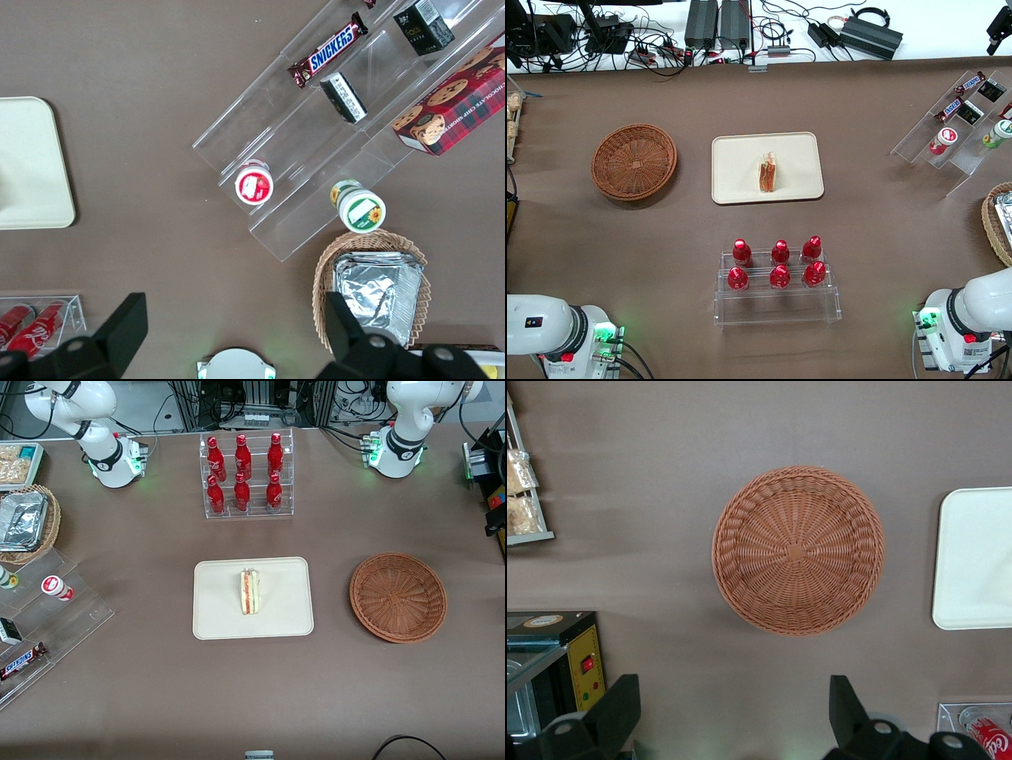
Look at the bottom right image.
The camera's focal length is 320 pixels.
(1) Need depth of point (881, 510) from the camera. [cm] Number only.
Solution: 58.5
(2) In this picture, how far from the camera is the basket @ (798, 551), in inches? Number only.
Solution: 23.3
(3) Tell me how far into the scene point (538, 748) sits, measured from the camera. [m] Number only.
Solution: 0.098
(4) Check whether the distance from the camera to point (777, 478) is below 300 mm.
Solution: nope
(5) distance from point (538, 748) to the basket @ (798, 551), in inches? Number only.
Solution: 20.5
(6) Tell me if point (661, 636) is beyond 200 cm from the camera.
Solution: nope
